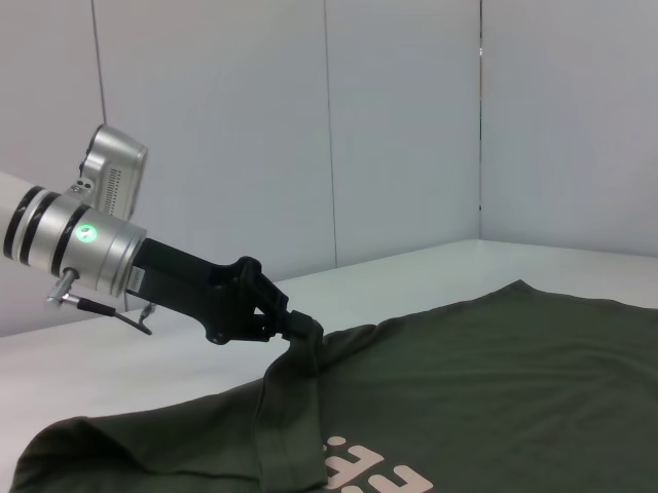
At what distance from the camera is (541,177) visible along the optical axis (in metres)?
1.230

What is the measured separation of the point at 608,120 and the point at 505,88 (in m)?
0.235

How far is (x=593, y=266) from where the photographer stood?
3.340 feet

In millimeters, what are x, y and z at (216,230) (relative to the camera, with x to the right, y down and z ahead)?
(-187, -30, 983)

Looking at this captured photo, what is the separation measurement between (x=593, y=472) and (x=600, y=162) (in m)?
0.845

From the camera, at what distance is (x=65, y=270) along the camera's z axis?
0.437 m

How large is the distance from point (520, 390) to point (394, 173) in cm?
72.3

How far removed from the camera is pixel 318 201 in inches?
43.26

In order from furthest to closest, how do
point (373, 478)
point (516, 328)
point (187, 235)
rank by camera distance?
point (187, 235) > point (516, 328) > point (373, 478)

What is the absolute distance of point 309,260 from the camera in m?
1.100

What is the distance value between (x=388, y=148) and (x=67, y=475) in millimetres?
884

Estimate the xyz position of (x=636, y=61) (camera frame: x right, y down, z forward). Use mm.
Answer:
(506, -316, 1055)

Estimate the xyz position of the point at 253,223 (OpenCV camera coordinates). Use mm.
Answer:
(-134, -43, 1023)

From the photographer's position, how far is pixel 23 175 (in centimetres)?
81.0

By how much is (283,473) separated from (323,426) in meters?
0.072

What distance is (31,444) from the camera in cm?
42.3

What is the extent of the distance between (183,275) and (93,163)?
121mm

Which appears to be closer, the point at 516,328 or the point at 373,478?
the point at 373,478

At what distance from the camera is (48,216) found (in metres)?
0.431

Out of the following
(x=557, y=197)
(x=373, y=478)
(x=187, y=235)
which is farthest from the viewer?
(x=557, y=197)

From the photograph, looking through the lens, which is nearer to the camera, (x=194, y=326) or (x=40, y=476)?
(x=40, y=476)

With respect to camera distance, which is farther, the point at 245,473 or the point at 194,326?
the point at 194,326

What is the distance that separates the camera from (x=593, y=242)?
115.4 cm
